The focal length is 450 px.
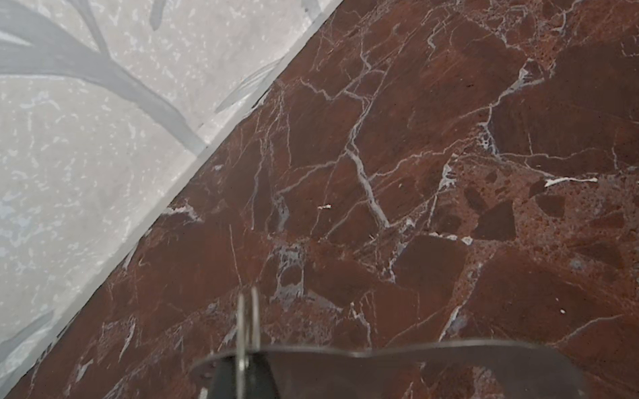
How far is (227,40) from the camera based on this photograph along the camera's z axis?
475mm

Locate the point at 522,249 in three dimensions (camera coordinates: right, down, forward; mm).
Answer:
(121, 26, 312)

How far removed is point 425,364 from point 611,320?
10.0 centimetres

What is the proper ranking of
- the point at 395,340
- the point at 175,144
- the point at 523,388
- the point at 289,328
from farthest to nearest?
the point at 175,144, the point at 289,328, the point at 395,340, the point at 523,388

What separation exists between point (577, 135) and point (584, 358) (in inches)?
5.07

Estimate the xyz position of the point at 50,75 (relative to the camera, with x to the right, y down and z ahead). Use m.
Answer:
(-0.252, -0.107, 0.379)

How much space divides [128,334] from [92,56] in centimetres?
25.1

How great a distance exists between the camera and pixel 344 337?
13.35 inches

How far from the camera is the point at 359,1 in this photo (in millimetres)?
480

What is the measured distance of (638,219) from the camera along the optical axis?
29.2cm

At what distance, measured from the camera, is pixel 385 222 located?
0.360m

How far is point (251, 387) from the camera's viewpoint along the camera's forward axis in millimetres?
87

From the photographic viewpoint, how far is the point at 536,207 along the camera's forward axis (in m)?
0.319

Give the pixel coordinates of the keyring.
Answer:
(511, 389)

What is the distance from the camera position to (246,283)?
0.394 m

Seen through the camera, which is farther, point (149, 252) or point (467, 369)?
point (149, 252)

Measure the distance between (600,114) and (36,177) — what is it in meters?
0.474

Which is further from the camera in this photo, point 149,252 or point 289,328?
point 149,252
